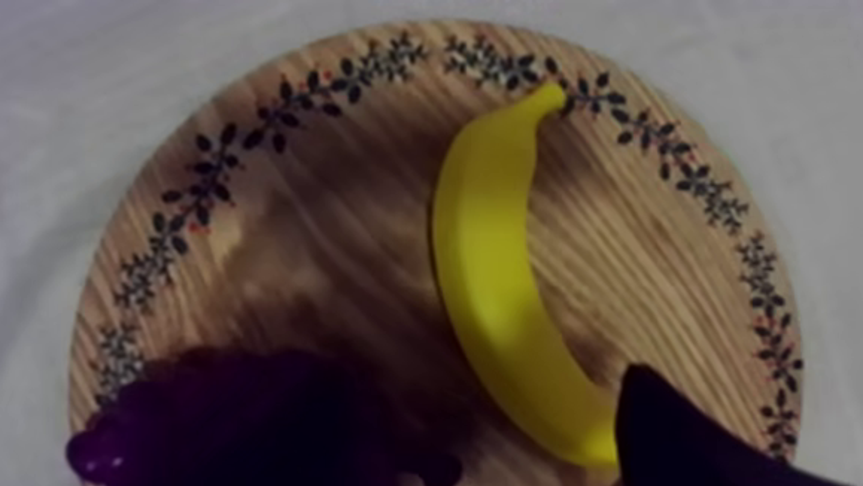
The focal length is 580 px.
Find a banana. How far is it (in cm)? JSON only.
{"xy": [529, 374], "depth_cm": 18.6}
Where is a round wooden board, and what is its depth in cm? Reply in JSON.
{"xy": [266, 249], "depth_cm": 19.2}
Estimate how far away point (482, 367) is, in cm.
19.2
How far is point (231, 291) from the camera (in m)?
0.19
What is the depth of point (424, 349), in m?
0.21
